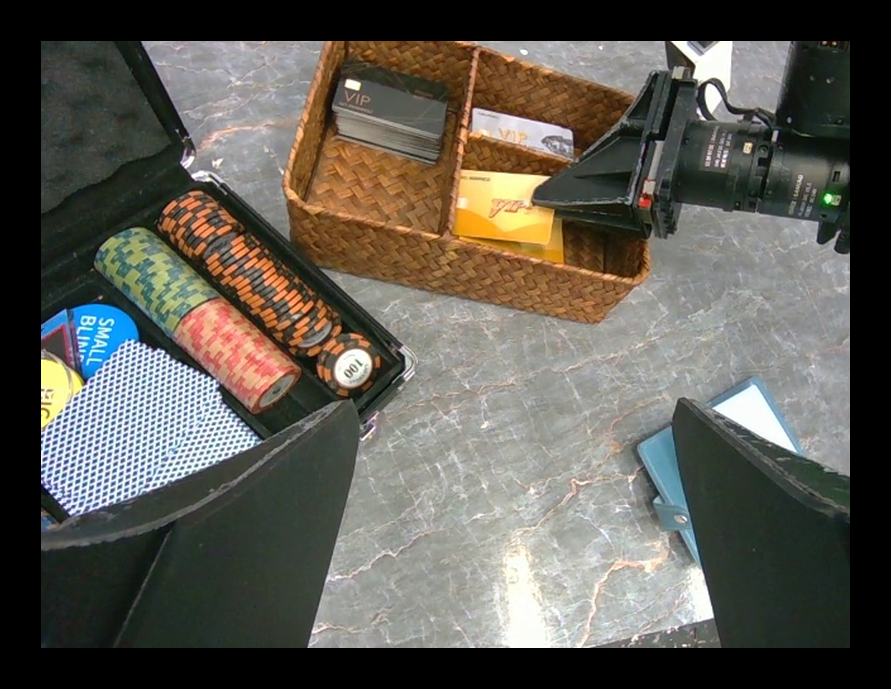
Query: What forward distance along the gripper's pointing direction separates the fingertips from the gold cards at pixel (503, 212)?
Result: 0.268 m
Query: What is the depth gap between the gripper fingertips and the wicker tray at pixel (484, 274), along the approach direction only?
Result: 0.214 m
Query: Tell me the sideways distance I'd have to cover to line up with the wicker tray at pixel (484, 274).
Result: left by 0.025 m
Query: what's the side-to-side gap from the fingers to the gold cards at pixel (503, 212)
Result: left by 0.012 m
